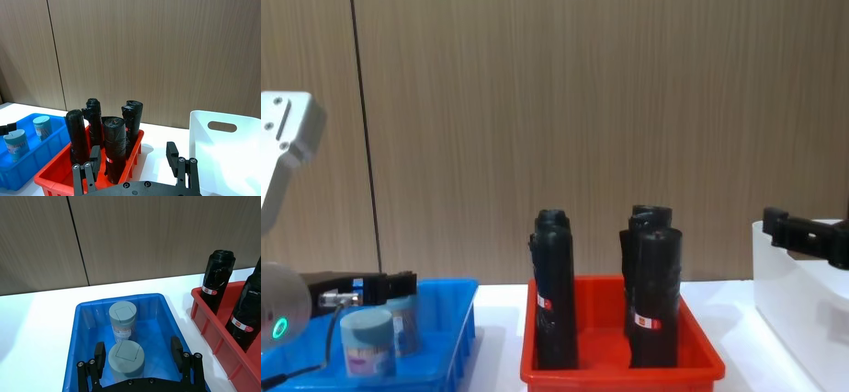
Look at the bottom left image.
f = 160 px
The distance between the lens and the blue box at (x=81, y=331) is 11.6 inches.
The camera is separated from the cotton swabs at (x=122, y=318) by 10.5 inches.
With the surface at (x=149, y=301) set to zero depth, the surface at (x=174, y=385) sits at -8.2 inches.
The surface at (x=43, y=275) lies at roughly 18.1 inches from the camera.
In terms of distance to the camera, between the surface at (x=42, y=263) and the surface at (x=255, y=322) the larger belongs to the surface at (x=42, y=263).
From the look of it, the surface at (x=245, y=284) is 8.6 inches from the camera.
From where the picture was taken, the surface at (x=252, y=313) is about 8.4 inches away.
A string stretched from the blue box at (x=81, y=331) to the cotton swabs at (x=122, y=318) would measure 3.3 inches.
